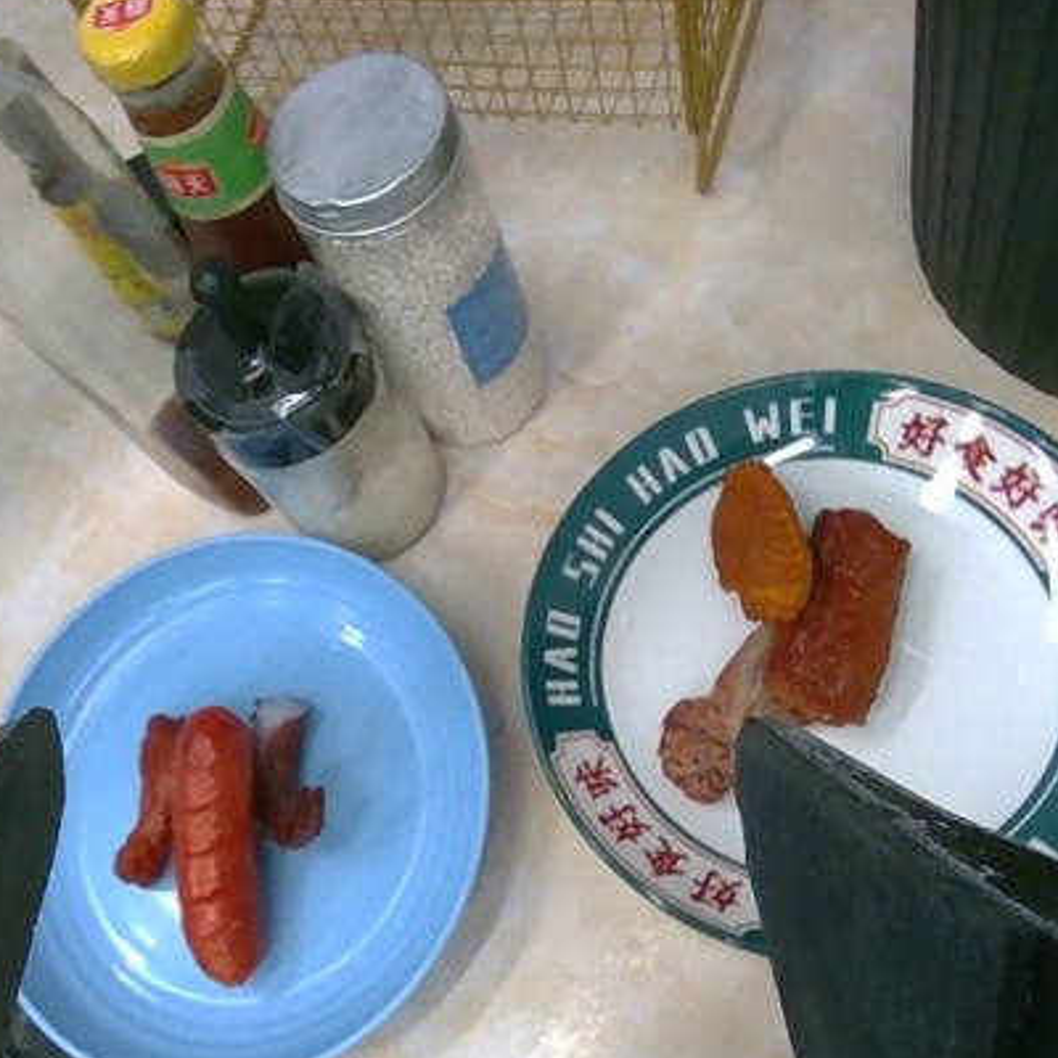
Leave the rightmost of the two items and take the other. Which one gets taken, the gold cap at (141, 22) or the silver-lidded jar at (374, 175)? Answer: the gold cap
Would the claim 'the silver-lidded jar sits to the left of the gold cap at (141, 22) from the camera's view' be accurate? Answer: no
